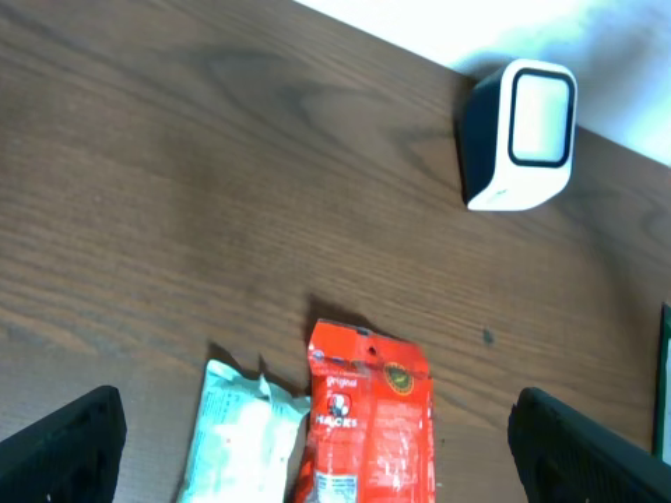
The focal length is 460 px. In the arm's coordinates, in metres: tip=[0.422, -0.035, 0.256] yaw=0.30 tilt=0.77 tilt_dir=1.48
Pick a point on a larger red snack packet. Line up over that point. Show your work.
Larger red snack packet: at (368, 463)
Where the gripper would land: (186, 377)
Offset right in the picture: about 0.131 m
Offset up in the picture: about -0.060 m
Picture right, in the arm's axes = (cos(yaw), sin(yaw)) = (cos(0.30), sin(0.30)) = (0.955, 0.296)
Picture up, in the arm's axes = (-sin(yaw), cos(yaw)) = (-0.296, 0.955)
Move = offset right * picture right + offset up * picture up = 0.131 * (0.955, 0.296) + (-0.060) * (-0.296, 0.955) = (0.143, -0.019) m
Goal = tip + move = (0.422, -0.035) + (0.143, -0.019) = (0.565, -0.054) m
Distance to move = sqrt(0.143^2 + (-0.019)^2) = 0.144 m
Lined up before moving (within 0.02 m)? 0.144 >= 0.02, so no
